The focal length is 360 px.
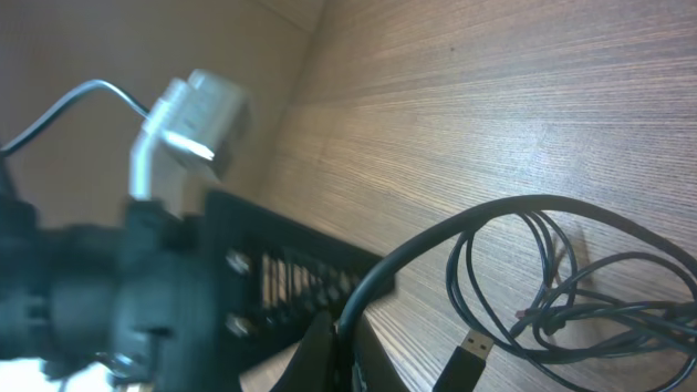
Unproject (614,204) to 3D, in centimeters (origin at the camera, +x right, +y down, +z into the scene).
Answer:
(17.7, 0.6, 23.9)

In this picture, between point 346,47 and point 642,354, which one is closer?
point 642,354

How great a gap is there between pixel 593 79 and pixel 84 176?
0.79m

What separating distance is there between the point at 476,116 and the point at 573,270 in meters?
0.17

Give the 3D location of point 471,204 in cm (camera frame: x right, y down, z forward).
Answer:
(11.3, 0.8, 33.1)

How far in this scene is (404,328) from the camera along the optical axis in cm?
35.6

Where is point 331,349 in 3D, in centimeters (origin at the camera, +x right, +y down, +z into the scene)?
(-0.3, 3.1, 7.2)

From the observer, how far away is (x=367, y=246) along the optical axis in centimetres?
43.9

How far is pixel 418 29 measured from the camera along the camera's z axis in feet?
1.56

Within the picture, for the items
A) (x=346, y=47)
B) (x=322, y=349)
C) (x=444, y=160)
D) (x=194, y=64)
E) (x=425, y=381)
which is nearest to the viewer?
(x=322, y=349)

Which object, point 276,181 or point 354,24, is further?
point 276,181

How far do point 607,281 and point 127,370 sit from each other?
0.868 feet

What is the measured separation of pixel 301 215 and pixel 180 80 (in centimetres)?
38.7

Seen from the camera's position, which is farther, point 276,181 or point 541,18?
point 276,181

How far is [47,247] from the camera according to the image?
0.453 ft

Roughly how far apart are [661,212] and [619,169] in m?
0.04

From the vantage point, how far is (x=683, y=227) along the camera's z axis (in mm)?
208

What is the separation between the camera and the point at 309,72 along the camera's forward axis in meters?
0.76

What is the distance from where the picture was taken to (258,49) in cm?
77.7

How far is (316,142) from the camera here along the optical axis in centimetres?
63.9

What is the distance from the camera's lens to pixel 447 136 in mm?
381

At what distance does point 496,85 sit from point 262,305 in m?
0.32

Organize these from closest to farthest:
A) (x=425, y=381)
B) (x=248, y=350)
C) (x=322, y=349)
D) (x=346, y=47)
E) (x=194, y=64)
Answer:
(x=322, y=349), (x=248, y=350), (x=425, y=381), (x=346, y=47), (x=194, y=64)
